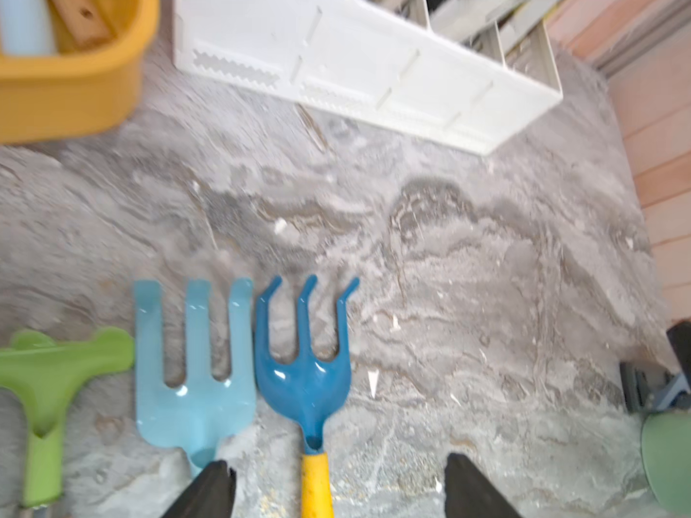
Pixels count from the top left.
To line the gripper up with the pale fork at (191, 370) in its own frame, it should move 3.4 inches to the left and 1.6 inches down.
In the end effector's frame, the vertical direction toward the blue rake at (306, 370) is down.
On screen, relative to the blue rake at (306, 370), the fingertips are lower.
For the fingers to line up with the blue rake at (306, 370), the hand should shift 0.8 inches to the left.
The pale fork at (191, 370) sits 7.6 inches from the camera.
